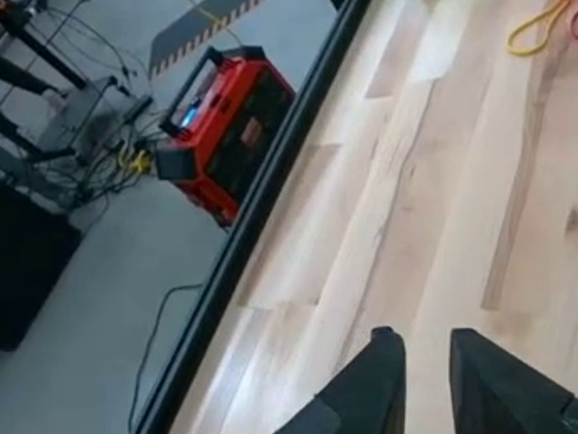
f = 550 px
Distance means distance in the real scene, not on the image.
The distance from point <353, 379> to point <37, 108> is 4.1 m.
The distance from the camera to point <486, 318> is 0.3 m.
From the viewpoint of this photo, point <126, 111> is 3.2 m away.
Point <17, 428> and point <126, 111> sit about 1.7 m from each other.
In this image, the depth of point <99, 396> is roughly 1.9 m.
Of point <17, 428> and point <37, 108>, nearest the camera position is point <17, 428>.
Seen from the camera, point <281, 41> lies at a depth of 2.6 m.
